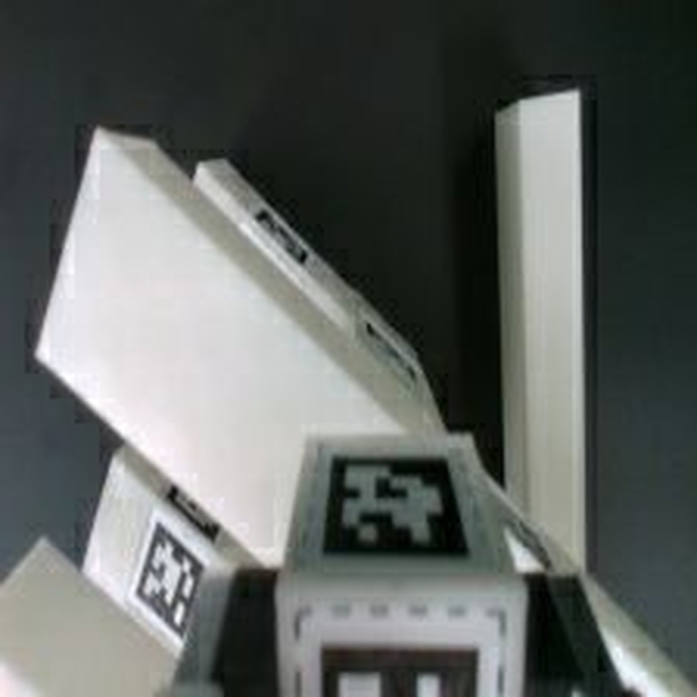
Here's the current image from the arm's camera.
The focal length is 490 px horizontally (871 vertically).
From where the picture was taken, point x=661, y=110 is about 19.7 centimeters away.
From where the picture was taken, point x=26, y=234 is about 20.1 centimeters away.
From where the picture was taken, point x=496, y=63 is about 19.5 centimeters away.
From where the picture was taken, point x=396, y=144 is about 19.8 centimeters away.
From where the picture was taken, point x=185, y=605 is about 18.3 centimeters away.
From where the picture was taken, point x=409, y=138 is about 19.8 centimeters away.
